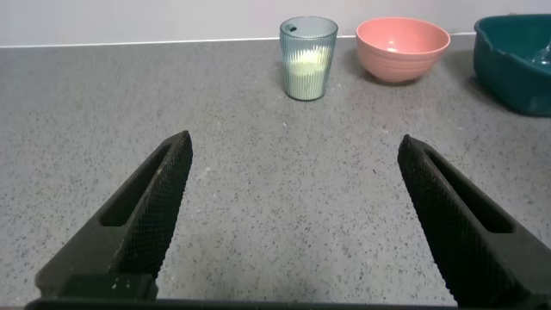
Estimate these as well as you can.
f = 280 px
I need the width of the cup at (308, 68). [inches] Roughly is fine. 3 inches
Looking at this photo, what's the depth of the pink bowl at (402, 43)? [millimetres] 509 millimetres
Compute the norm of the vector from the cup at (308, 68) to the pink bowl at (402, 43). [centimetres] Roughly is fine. 22 centimetres
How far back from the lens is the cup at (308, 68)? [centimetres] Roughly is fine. 41 centimetres
